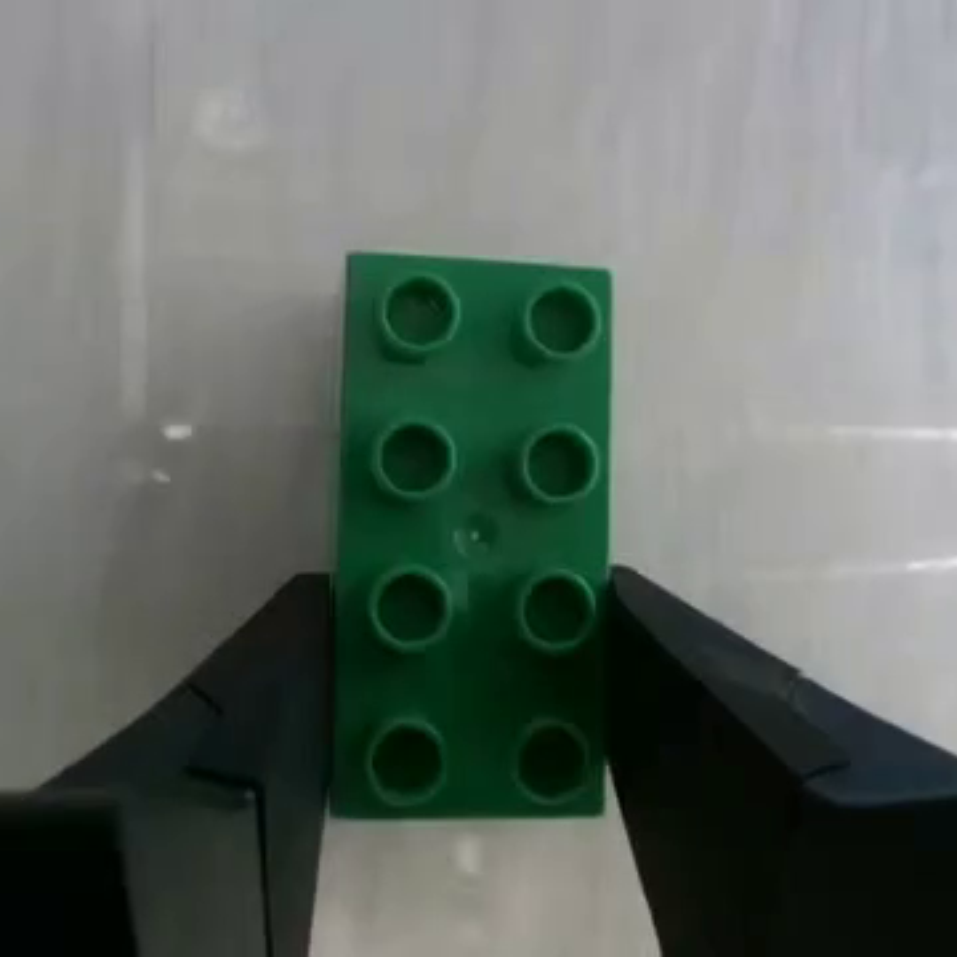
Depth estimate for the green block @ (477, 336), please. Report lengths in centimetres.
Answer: About 9.7 cm
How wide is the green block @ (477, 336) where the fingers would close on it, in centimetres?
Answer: About 3.0 cm
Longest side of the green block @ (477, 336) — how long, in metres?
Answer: About 0.060 m
